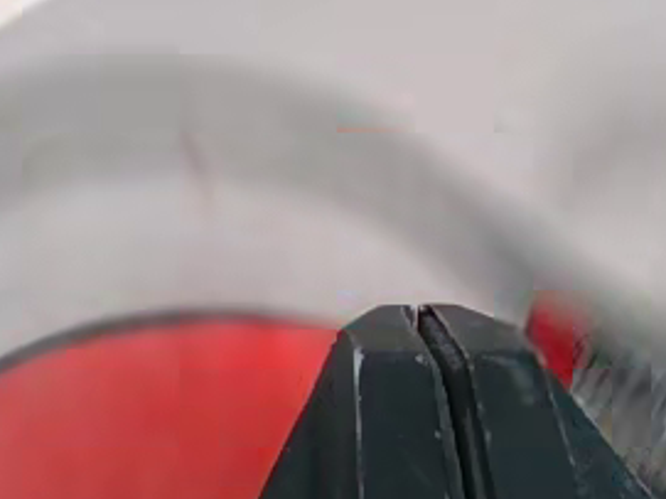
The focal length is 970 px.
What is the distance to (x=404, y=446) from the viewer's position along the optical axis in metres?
0.07

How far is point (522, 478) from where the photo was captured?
67 millimetres

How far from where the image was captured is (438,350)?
0.266ft

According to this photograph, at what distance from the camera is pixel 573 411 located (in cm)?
7.4

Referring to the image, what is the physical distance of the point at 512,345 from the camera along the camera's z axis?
0.266ft

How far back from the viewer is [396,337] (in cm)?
8.2
